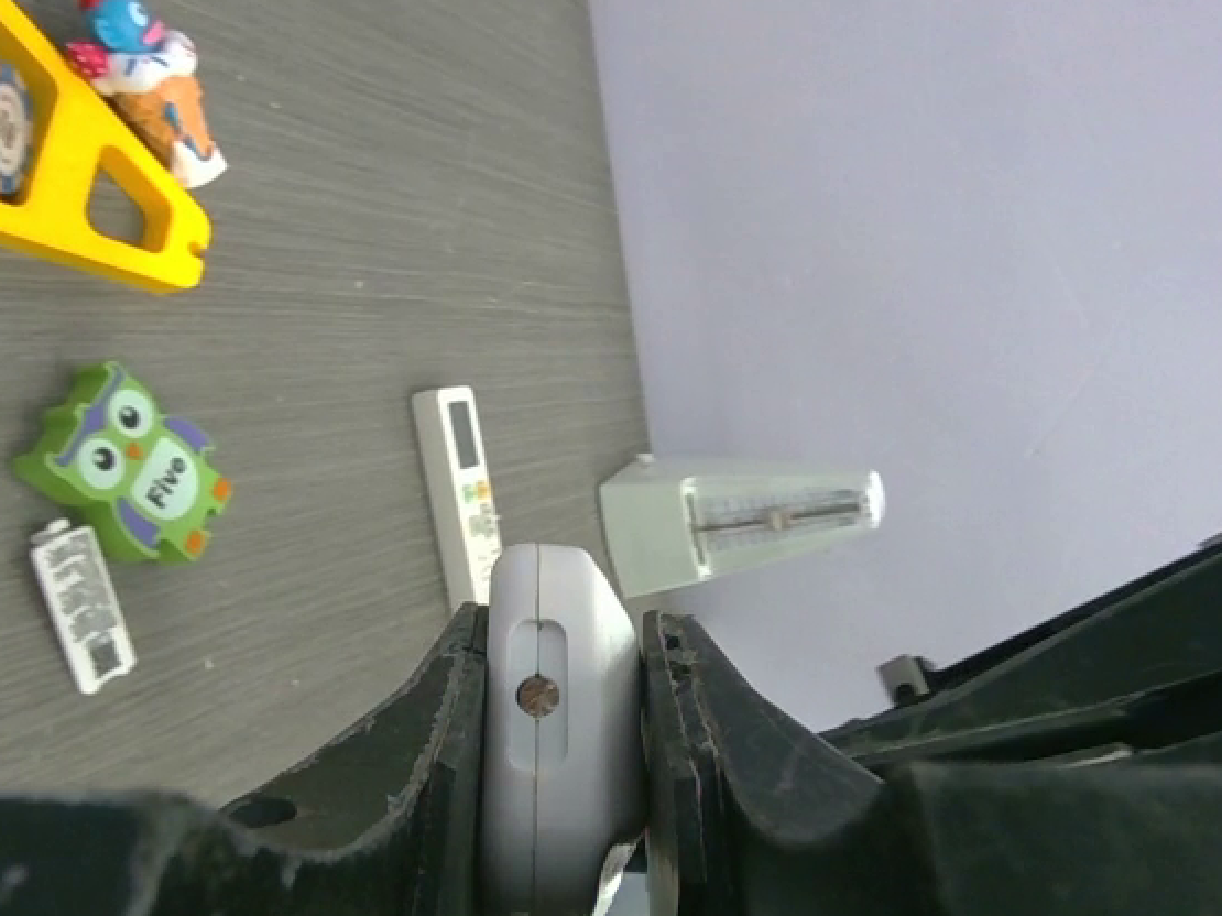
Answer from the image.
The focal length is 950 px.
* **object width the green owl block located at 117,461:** 4.9 cm
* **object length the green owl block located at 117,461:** 7.0 cm
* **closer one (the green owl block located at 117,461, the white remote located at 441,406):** the green owl block
